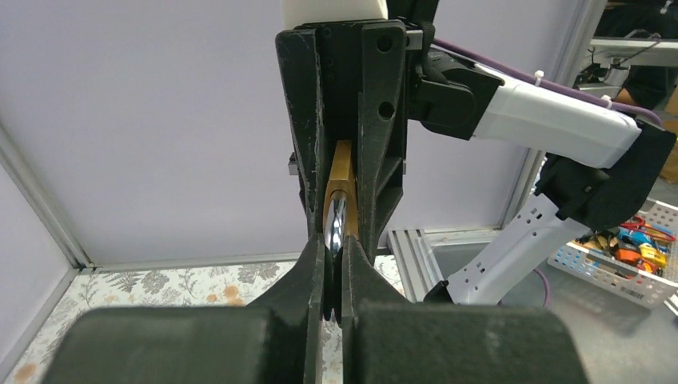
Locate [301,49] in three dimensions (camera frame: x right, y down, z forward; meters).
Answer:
(-0.020, -0.074, 0.173)

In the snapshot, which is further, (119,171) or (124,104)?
(119,171)

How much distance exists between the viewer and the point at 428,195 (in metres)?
0.80

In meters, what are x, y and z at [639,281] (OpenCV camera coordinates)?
(0.568, 0.162, 0.647)

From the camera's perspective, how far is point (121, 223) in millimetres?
756

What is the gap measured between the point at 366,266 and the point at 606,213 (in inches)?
15.69

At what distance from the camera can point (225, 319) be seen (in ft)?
0.11

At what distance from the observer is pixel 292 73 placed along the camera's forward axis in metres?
0.18

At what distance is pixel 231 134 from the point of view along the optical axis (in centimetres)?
65.8

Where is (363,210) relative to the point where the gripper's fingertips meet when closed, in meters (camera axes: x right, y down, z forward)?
(0.013, -0.012, 0.014)

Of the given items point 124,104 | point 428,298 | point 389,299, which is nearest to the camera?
point 389,299

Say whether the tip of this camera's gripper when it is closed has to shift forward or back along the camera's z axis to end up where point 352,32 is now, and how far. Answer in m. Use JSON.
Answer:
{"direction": "forward", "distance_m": 0.027}

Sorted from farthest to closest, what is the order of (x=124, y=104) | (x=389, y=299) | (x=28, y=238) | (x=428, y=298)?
(x=28, y=238) > (x=124, y=104) > (x=428, y=298) > (x=389, y=299)

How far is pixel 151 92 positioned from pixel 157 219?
29.2cm

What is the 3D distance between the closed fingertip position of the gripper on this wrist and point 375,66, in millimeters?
87

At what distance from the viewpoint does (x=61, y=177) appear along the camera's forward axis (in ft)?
2.22

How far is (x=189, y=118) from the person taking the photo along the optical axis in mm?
633

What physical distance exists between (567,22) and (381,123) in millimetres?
609

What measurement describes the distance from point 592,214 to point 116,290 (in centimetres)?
84.0

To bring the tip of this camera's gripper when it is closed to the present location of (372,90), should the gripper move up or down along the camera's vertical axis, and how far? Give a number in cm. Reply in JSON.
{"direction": "up", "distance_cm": 7.1}

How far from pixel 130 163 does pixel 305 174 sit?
25.31 inches

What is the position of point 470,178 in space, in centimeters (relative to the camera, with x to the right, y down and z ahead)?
(29.4, -3.8, 77.8)

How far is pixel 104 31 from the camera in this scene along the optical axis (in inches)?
21.18

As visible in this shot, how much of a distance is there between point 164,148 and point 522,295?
2.537 ft

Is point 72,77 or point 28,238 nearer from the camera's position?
point 72,77

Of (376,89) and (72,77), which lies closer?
(376,89)

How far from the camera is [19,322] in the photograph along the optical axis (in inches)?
25.25
